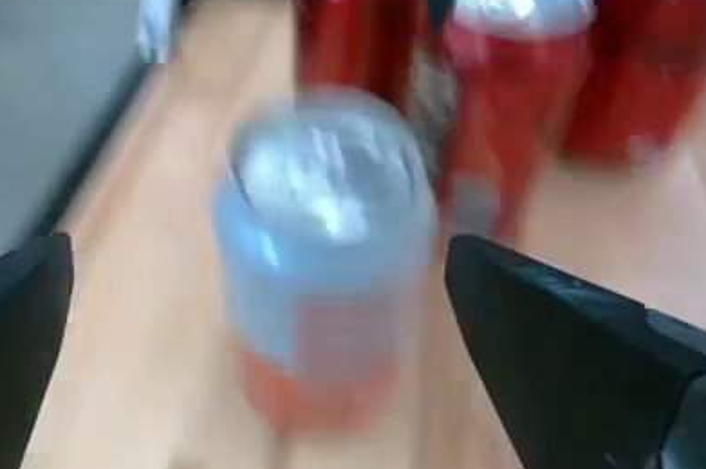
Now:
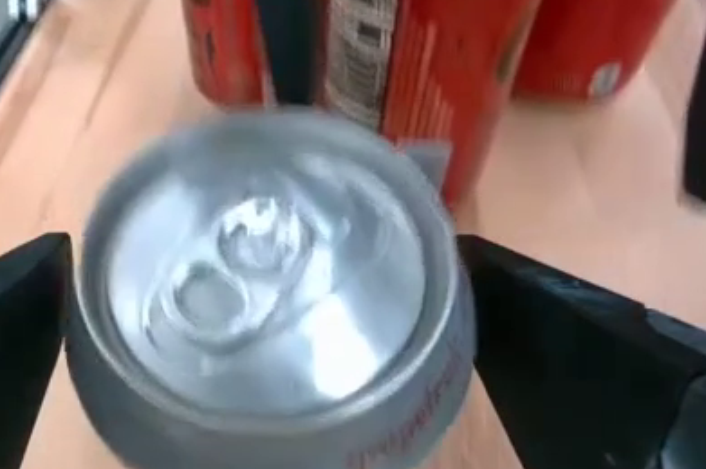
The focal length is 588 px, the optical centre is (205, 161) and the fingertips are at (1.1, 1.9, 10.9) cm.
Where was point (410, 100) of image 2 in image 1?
[470, 159]
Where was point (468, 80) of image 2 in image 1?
[516, 147]
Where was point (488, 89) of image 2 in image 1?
[533, 154]
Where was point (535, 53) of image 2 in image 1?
[582, 126]
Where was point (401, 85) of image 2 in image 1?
[463, 148]
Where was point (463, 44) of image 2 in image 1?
[512, 121]
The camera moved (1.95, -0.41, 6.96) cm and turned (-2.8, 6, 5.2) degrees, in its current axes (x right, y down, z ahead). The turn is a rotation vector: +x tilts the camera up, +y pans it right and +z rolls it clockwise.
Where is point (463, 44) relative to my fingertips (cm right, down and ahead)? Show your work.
Same point in image 1: (512, 121)
Lens distortion: small, but the shift is too small to rely on once the turn is undone
Depth ≈ 16.6 cm
Right of the camera = (x − centre x) × depth / focal length = (463 − 205) × 16.6 / 588 = 7.3 cm
Down from the camera = (y − centre y) × depth / focal length = (44 − 161) × 16.6 / 588 = -3.3 cm
From the fingertips = (right, down, depth) − fingertips = (7.3, -3.3, 16.6) − (1.1, 1.9, 10.9) = (6.2, -5.2, 5.7) cm
Between the fingers? no
